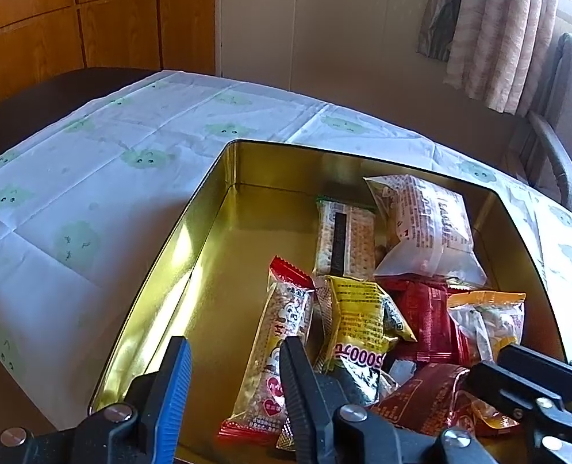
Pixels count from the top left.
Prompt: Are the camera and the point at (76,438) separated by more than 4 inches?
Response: No.

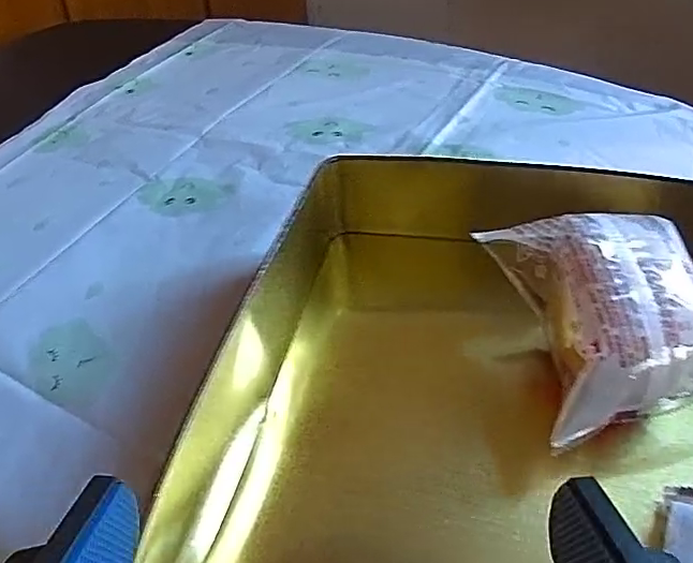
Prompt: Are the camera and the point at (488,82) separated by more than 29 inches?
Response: No.

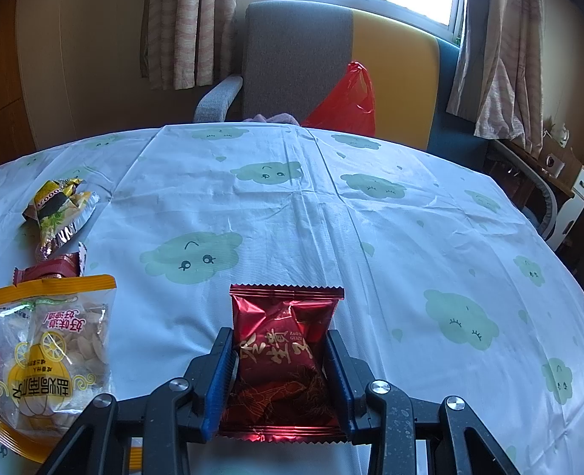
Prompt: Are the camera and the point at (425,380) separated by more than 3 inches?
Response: Yes.

